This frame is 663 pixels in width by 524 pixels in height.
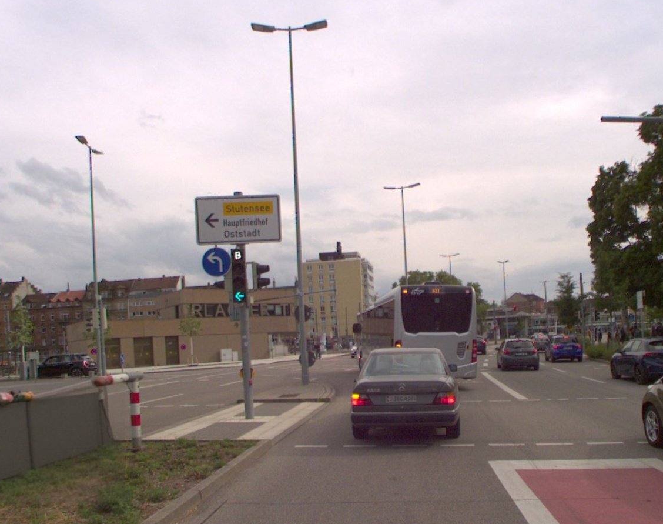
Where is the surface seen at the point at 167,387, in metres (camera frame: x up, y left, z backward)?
(-4.90, 6.34, -22.45)

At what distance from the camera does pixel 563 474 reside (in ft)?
19.3

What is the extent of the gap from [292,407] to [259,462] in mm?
6335

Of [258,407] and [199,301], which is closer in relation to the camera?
[258,407]

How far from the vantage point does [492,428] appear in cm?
938

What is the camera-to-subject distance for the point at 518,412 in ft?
37.0

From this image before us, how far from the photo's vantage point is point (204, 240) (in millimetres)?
11901

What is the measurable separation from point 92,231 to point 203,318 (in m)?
28.7

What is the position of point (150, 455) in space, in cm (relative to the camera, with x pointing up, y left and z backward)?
(-256, 240, -755)

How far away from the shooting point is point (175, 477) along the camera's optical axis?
20.4 feet

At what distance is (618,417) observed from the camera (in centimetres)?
996

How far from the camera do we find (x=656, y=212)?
40.7 meters

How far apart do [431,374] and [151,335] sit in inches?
2032

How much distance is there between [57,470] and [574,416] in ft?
28.4

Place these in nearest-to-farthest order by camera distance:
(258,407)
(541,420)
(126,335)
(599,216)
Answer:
(541,420)
(258,407)
(599,216)
(126,335)

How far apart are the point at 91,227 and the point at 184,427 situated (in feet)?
77.8

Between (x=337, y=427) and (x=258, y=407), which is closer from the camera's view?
(x=337, y=427)

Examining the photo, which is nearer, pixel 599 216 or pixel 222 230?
pixel 222 230

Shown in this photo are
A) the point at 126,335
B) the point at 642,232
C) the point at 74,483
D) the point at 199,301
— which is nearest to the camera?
the point at 74,483

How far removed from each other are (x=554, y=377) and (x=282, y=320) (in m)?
46.2

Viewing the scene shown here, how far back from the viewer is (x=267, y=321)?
63.4 m

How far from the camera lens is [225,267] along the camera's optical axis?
11862 millimetres

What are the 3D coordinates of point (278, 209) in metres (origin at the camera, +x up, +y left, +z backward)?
(1.00, 1.03, -12.01)
